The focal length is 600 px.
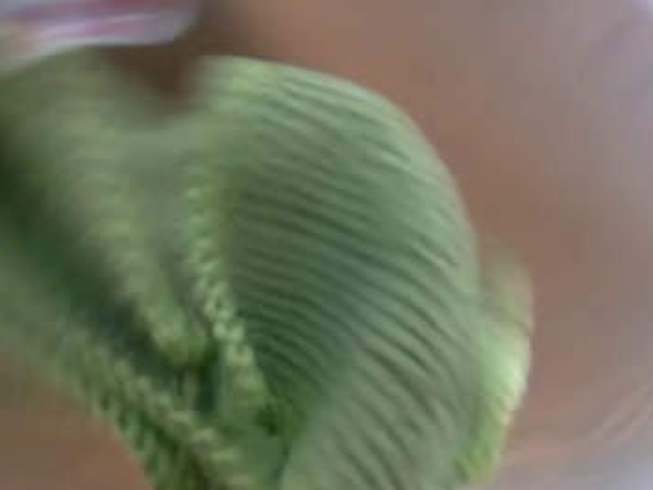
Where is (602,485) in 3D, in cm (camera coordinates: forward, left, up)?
(44.2, -20.2, -17.7)

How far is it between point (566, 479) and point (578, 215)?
173 mm

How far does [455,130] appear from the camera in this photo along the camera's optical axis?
0.288 meters

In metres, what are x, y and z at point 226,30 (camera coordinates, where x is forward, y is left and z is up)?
(0.192, 0.032, 0.068)

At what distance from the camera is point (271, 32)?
20.5cm

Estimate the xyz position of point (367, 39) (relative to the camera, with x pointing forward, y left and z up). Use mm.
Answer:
(240, -15, 80)

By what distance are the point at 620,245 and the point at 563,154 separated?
0.116m

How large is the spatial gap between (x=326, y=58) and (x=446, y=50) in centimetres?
8.1

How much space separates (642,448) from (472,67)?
381 mm

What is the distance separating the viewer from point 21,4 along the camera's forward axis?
0.146 m

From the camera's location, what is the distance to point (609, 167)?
42.7 centimetres

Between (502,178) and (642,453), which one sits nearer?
(502,178)

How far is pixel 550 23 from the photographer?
35.6cm

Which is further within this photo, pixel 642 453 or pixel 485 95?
pixel 642 453

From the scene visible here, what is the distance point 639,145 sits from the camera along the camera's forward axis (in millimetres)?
467

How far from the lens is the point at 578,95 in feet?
1.262

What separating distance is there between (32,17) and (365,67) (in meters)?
0.129

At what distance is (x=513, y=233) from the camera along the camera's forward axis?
0.331 meters

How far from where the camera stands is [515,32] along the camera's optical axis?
1.070ft
